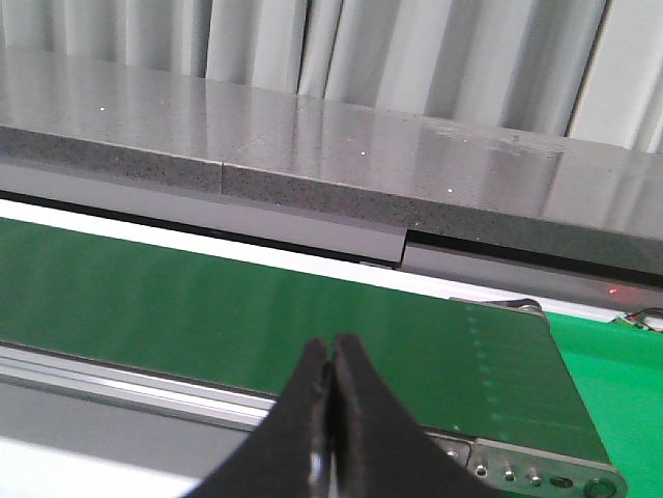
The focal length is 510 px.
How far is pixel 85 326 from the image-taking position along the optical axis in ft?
1.04

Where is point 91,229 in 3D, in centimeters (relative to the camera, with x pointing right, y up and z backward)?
(-27.0, 0.8, -58.6)

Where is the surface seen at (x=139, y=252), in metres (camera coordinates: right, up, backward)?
(-0.153, -0.013, -0.414)

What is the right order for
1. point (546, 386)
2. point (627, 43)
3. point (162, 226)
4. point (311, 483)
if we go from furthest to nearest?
point (627, 43)
point (162, 226)
point (546, 386)
point (311, 483)

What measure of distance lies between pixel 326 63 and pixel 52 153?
2.174 feet

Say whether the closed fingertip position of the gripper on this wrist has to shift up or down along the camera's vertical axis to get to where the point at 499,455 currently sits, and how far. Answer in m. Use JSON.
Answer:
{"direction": "down", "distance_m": 0.084}

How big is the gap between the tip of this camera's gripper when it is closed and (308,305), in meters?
0.26

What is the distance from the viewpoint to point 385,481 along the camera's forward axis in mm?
62

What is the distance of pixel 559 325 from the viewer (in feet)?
1.59

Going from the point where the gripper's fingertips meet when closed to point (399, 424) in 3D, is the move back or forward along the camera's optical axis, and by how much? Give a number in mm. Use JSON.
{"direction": "back", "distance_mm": 39}

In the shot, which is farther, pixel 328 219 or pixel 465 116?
pixel 465 116

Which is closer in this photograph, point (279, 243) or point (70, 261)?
point (70, 261)

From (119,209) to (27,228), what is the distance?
208mm

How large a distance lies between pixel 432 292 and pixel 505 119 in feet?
2.18

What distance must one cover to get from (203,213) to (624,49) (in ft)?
2.97

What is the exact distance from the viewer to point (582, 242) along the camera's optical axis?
0.56 metres

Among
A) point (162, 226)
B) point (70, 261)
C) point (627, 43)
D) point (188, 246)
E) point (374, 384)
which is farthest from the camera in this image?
point (627, 43)

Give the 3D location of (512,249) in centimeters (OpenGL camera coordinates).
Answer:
(21.3, -1.4, -59.3)

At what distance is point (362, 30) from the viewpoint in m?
1.08

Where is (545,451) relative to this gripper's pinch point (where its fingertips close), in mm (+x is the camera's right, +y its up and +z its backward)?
(112, -82, -157)

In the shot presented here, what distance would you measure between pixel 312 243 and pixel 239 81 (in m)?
0.69

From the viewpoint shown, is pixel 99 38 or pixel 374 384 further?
pixel 99 38

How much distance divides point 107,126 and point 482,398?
22.20 inches

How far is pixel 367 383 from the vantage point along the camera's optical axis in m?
0.09

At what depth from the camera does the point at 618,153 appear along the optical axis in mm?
1019

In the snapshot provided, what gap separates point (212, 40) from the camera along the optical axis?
3.694ft

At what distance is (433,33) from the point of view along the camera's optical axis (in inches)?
41.18
